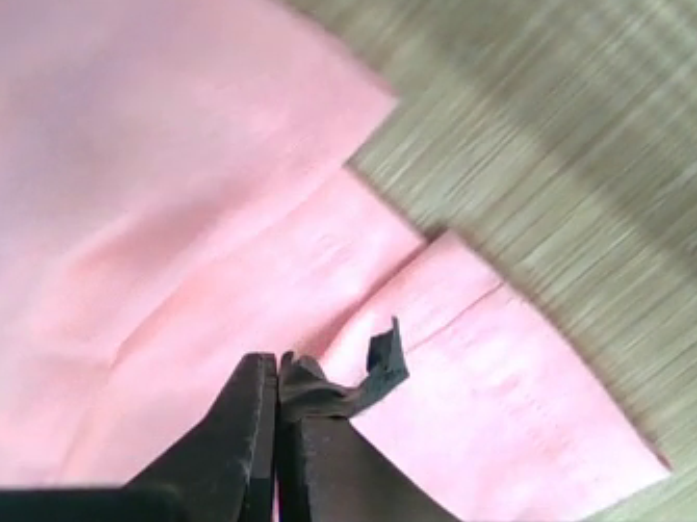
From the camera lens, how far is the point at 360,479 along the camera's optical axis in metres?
0.09

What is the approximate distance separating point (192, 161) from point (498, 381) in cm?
10.3

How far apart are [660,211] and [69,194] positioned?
143 mm

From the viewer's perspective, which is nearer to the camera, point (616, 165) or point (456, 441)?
point (616, 165)

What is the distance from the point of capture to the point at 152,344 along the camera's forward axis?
21.7 cm

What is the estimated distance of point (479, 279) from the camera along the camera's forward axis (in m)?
0.21

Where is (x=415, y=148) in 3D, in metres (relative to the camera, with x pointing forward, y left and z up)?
(0.191, -0.015, 0.026)

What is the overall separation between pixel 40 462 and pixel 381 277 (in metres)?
0.12

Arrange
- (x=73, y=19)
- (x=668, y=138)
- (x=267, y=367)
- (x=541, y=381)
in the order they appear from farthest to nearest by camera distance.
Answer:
(x=541, y=381) → (x=668, y=138) → (x=73, y=19) → (x=267, y=367)

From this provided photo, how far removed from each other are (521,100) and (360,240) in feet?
0.16

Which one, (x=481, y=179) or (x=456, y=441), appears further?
(x=456, y=441)

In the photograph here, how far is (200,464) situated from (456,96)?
119mm

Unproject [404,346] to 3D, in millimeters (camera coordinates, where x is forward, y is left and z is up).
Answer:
(220, -15, -23)

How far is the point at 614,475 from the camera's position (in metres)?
0.25

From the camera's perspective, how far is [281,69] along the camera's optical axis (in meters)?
0.18

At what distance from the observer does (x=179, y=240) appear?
201 mm

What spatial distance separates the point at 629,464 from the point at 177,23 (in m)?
0.18

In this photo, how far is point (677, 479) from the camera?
25.1 cm

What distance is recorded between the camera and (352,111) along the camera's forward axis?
0.19 metres

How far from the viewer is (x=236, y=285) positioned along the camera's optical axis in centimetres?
20.8

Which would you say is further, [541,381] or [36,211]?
[541,381]

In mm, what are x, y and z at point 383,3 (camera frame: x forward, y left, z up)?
(173, -7, 54)

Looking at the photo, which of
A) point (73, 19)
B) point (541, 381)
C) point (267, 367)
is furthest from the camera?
point (541, 381)
